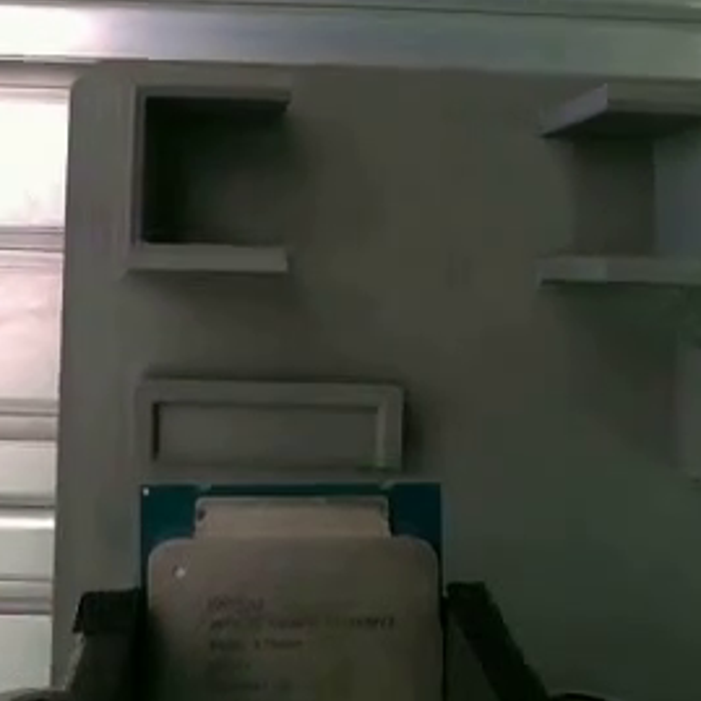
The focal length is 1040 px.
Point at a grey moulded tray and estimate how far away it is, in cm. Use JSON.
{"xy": [668, 160], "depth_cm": 23.0}
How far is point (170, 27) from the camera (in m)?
0.244
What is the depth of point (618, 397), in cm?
23.6
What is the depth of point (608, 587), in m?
0.235
